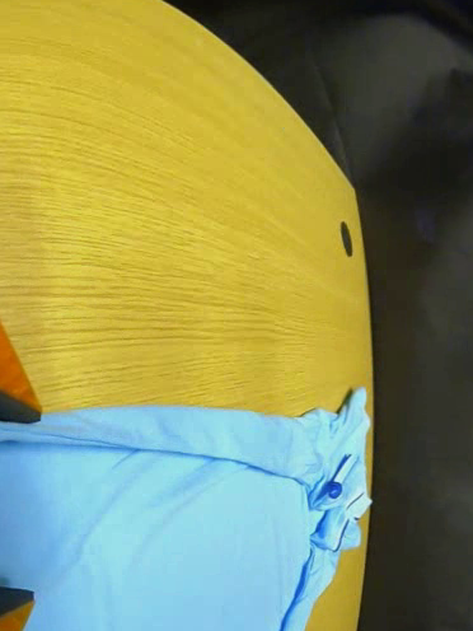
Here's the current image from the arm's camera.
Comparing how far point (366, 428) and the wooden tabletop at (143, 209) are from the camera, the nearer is the wooden tabletop at (143, 209).
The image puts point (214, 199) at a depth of 29 cm.
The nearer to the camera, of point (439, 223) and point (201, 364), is point (201, 364).
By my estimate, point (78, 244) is 18 cm from the camera.
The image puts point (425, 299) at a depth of 68 cm.
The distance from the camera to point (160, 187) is 24 cm.
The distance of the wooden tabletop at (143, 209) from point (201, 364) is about 10 cm.
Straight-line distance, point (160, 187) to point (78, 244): 8 cm.
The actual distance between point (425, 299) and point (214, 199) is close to 56 cm.
